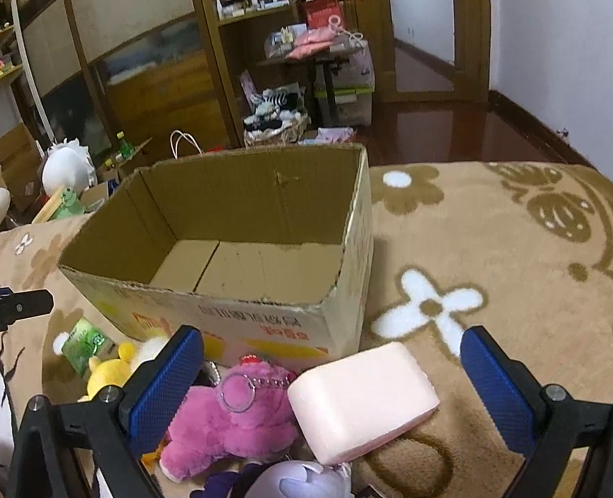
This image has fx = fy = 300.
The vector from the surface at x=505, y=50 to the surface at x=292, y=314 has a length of 80.6 in.
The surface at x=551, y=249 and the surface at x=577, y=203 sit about 4.5 in from each other.
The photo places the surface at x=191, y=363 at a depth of 3.7 in.
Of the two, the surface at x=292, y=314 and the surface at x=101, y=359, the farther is the surface at x=101, y=359.
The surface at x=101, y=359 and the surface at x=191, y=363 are 8.5 in apart.
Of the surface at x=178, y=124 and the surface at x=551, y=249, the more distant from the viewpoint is the surface at x=178, y=124.
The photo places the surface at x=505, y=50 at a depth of 49.3 in.
